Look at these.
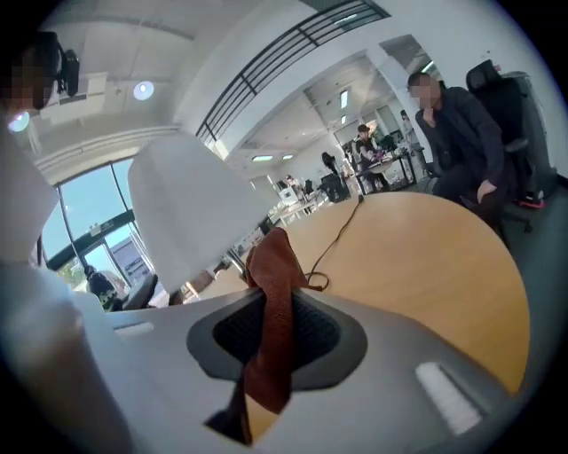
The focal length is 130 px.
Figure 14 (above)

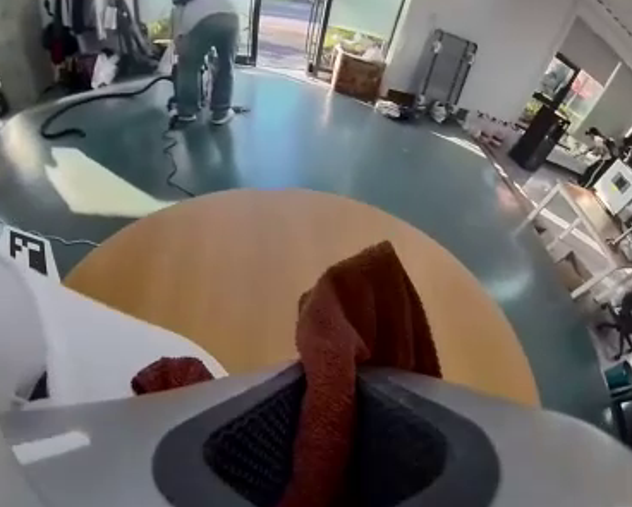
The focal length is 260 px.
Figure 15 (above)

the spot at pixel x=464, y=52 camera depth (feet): 8
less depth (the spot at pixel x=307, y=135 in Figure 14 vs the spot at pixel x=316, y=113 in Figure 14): spot at pixel x=316, y=113 in Figure 14
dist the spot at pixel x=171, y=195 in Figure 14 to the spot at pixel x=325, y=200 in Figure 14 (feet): 12
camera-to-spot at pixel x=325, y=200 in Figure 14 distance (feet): 12
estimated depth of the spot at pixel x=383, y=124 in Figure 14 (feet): 14
